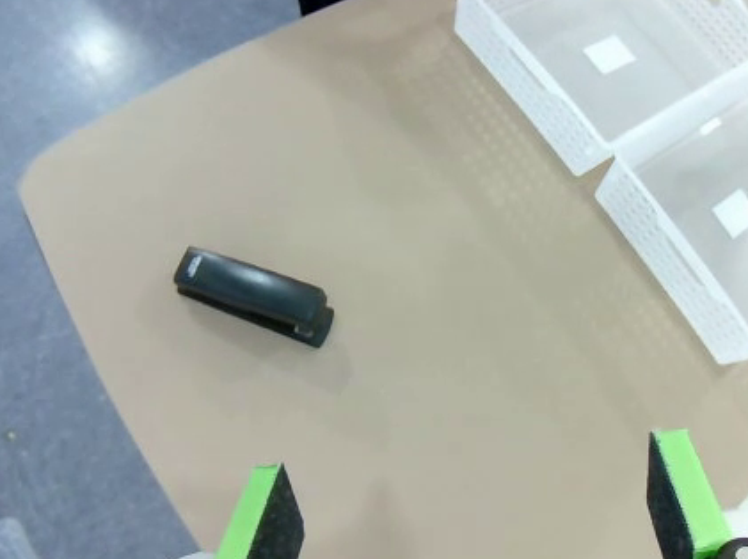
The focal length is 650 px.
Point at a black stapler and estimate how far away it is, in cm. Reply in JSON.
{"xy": [286, 306], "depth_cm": 43.3}
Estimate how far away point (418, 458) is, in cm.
46.9
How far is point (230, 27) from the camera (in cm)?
163.9
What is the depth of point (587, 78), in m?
0.609
